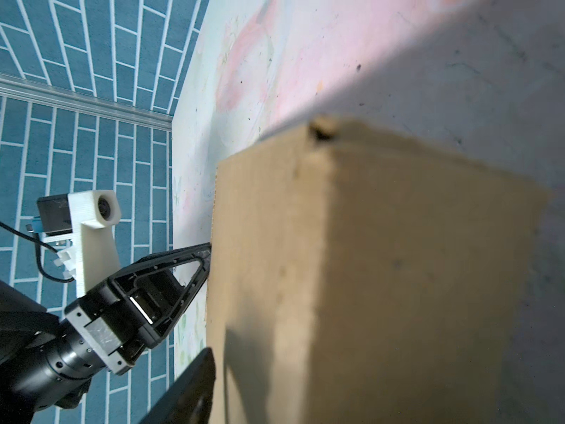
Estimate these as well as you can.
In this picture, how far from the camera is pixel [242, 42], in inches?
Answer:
It's about 10.9 inches away.
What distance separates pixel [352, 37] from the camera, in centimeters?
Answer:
Its depth is about 13.8 centimeters.
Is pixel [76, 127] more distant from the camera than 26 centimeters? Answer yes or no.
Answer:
Yes.
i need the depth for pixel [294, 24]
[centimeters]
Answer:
I'd estimate 19.0 centimeters.
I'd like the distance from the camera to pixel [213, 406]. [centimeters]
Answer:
The depth is 12.3 centimeters.
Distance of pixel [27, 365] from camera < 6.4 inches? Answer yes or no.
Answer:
No.
